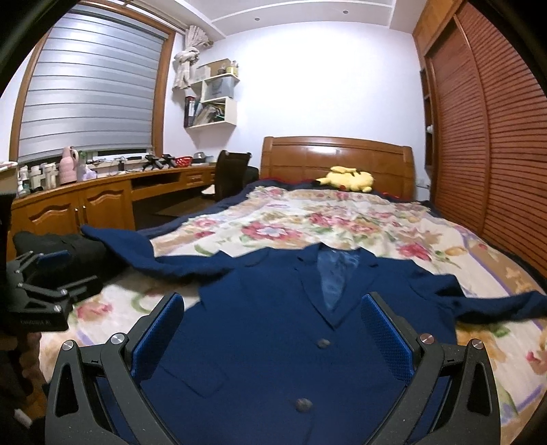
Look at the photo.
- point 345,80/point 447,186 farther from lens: point 345,80
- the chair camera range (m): 1.45
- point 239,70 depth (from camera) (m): 1.80
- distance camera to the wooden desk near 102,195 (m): 0.92
